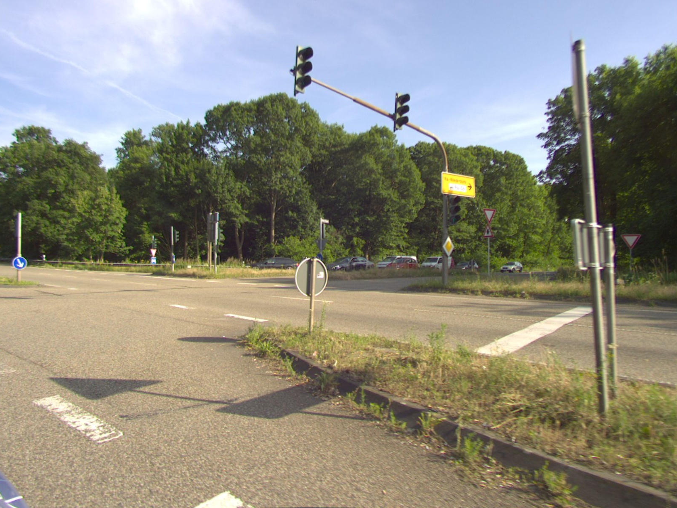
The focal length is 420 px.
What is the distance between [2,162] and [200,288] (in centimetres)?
5940

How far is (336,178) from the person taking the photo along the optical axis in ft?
244

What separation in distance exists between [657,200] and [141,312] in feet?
106

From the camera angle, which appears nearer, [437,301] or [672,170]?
[437,301]

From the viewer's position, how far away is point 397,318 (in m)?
9.46

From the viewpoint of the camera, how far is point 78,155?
58480mm

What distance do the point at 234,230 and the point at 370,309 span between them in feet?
180

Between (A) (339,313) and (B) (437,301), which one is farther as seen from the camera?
(B) (437,301)

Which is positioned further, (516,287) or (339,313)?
(516,287)

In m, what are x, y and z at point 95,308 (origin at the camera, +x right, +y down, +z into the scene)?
(-6.76, 1.48, 11.38)

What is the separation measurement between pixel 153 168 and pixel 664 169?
2545 inches

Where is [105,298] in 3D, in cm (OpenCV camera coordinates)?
(-805, 148, 1414)

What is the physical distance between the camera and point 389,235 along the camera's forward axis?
64429 mm

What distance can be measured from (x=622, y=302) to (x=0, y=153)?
74426 mm

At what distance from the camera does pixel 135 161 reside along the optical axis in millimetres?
65986

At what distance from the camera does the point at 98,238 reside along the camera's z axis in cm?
4830

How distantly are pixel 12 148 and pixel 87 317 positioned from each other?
6686 cm

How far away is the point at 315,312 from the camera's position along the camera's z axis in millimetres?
10696

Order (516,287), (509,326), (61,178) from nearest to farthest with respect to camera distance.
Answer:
(509,326), (516,287), (61,178)

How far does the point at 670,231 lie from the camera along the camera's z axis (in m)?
24.9

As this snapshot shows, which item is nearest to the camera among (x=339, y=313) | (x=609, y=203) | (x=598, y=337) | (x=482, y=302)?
(x=598, y=337)

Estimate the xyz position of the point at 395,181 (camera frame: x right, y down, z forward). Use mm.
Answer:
(9111, -11322, 68871)

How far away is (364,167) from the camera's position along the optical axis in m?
60.0
